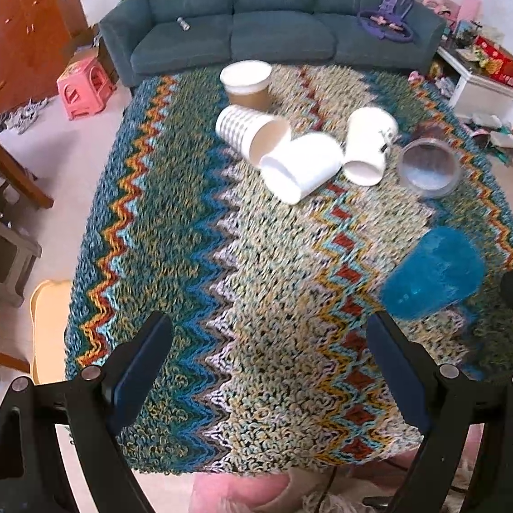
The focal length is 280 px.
Is the plain white cup near (302,164)'s center x pixel coordinate greater than the blue translucent cup near (443,271)'s?

No.

Suppose the blue translucent cup near (443,271) is moved to where the plain white cup near (302,164) now sits. Which way does it go in the image, left or right?

Left.

Moving at the same steady speed straight from the camera, which could the gripper reach first, the plain white cup near (302,164) or the blue translucent cup near (443,271)?

The blue translucent cup.

